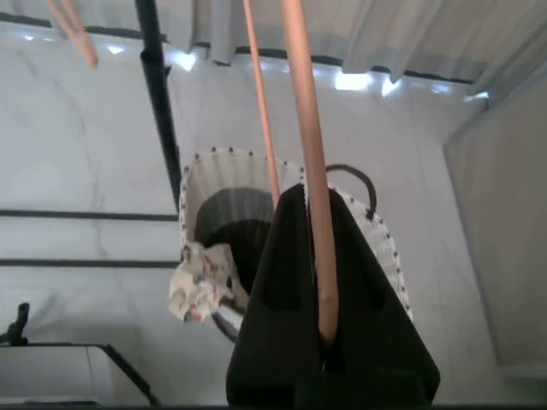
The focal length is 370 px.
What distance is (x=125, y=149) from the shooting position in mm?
1182

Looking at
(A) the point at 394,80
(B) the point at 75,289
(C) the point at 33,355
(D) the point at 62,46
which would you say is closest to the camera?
(C) the point at 33,355

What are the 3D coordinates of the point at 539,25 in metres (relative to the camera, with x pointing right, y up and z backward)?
(0.954, 0.644, -1.299)

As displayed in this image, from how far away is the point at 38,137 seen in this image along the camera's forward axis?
1.15 m

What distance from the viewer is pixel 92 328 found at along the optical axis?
966 millimetres

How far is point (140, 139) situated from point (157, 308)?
21.48 inches

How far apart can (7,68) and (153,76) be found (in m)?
1.11

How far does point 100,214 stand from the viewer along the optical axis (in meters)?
1.08

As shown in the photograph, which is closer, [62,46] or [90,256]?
[90,256]

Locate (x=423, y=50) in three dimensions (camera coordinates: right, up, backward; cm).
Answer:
(57.7, 59.6, -141.2)

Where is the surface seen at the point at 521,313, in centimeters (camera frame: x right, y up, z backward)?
(71.0, -31.2, -104.1)

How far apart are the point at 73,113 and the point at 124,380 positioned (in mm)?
877

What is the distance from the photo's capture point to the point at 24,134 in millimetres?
1143

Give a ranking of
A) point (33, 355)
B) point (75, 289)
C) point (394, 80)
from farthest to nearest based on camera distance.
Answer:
1. point (394, 80)
2. point (75, 289)
3. point (33, 355)

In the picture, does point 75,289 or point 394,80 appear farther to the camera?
point 394,80

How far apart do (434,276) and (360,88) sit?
0.76 metres

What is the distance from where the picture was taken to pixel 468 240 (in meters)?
1.25

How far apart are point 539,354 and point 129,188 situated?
1262 mm

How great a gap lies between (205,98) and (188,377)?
2.957 ft

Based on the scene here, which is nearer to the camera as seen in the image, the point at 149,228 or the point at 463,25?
the point at 149,228

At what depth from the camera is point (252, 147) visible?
1267mm

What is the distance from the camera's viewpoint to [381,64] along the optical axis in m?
1.44

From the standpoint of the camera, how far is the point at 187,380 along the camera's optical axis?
95.9 centimetres
